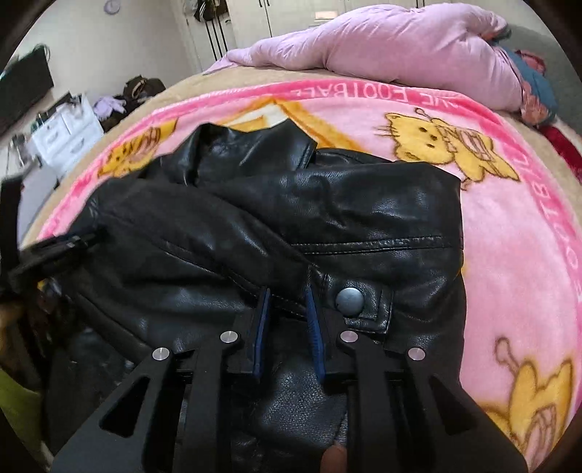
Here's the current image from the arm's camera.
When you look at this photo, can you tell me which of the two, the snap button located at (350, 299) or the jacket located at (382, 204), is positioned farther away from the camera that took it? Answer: That would be the jacket.
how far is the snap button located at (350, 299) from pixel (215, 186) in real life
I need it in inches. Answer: Approximately 5.3 inches.
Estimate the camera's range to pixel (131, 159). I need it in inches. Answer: Pixel (131, 159) sits about 13.9 inches away.
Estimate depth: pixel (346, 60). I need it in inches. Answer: 20.1 inches, roughly.
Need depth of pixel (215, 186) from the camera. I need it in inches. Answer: Looks like 6.8 inches.
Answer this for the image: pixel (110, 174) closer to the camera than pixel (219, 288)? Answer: No
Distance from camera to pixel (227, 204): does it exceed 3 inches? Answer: Yes
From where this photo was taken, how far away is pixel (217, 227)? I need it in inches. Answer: It's about 5.7 inches away.
